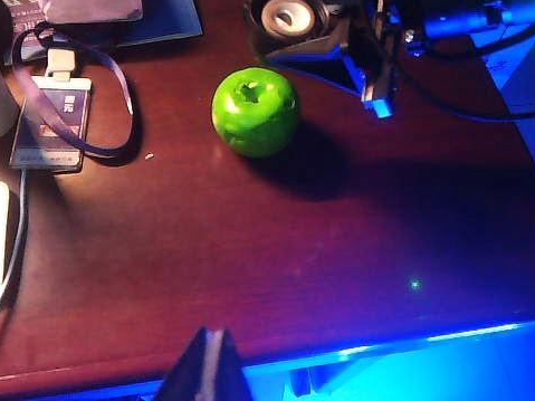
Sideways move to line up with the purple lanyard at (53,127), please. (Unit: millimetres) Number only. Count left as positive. +191
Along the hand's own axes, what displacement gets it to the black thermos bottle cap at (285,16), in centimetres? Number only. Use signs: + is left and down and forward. (-2.4, +3.0, +31.9)
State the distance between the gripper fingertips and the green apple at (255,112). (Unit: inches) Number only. 13.6
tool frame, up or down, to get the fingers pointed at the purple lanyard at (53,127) down
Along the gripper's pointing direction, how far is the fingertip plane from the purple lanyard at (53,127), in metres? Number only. 0.357
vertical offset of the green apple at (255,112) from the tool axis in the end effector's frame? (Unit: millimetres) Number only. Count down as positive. +115
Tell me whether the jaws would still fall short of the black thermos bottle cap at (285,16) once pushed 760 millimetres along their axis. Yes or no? No.
